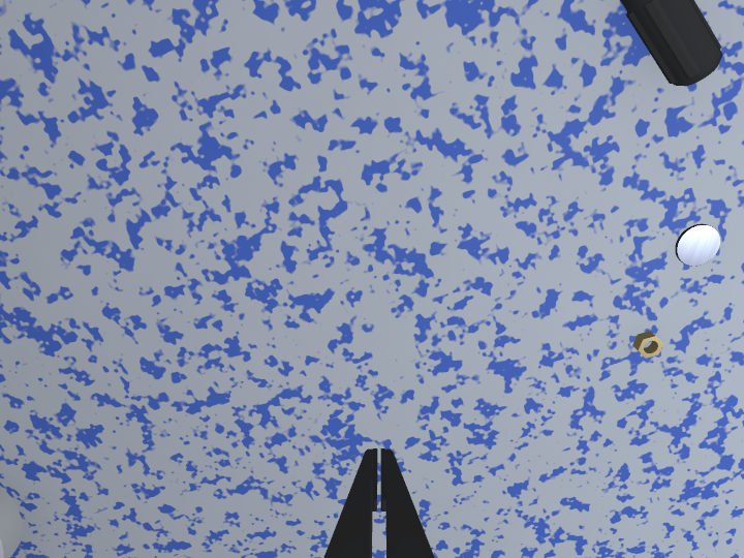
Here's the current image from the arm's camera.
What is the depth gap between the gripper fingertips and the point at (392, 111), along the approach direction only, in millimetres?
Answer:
about 138 millimetres
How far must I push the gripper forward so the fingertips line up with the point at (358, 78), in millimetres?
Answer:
about 138 millimetres
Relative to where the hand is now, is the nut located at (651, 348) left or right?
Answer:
right
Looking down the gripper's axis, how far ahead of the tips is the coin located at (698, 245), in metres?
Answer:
about 0.141 metres
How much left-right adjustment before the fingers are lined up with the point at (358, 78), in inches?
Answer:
left 0.4 inches
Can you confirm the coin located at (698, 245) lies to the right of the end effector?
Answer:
yes
